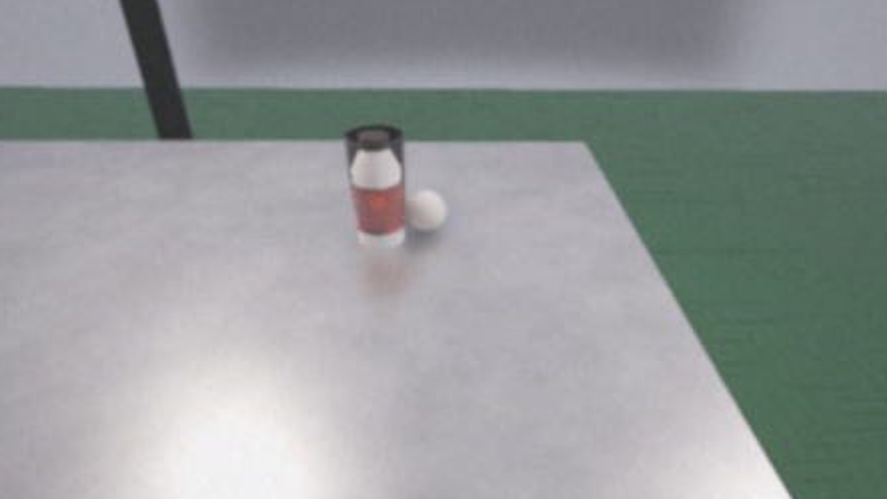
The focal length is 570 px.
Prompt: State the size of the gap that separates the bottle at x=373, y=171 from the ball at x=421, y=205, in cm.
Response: 0.8

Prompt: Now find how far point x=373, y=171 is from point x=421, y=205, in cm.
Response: 7.3

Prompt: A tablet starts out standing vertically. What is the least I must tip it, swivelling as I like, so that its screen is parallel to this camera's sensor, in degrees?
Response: 29

